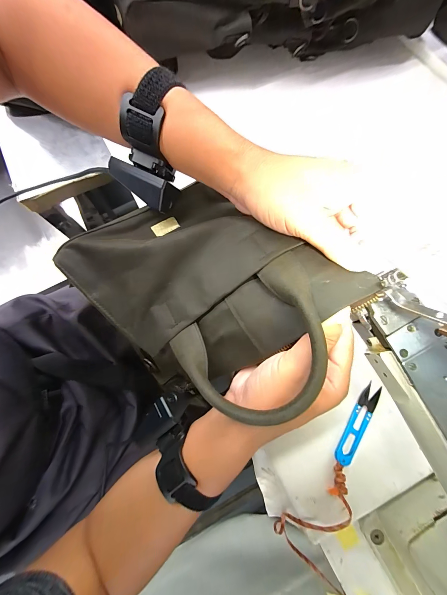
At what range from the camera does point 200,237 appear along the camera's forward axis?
232 mm

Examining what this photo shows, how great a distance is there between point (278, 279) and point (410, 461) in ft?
0.940

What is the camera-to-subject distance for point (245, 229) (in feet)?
0.740

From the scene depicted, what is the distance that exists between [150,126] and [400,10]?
54.2cm

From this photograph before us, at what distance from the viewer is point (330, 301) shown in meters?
0.183

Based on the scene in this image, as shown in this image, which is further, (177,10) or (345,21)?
(345,21)

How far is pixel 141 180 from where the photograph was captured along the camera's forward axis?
23.0cm

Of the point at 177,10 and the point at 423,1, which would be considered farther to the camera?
the point at 423,1

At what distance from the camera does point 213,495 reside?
0.699 ft

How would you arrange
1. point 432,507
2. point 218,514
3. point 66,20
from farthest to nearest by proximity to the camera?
point 218,514, point 432,507, point 66,20

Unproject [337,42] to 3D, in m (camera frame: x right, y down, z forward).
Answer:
(0.197, -0.443, 0.416)

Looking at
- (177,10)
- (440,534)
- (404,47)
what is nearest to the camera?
(440,534)

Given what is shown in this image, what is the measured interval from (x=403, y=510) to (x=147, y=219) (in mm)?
419

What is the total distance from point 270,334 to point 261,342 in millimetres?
12

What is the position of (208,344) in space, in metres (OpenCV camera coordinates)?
(-0.015, 0.046, 0.231)

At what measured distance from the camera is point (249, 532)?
1.931 ft

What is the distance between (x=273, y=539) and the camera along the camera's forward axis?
538 millimetres

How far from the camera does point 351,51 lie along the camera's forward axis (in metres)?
0.445

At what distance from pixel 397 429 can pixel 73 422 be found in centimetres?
44.2

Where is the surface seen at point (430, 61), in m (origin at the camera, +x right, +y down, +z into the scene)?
(0.390, -0.445, 0.452)

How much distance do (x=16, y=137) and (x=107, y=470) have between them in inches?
24.22

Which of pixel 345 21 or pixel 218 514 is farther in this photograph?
pixel 218 514

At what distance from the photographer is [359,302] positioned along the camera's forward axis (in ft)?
0.609
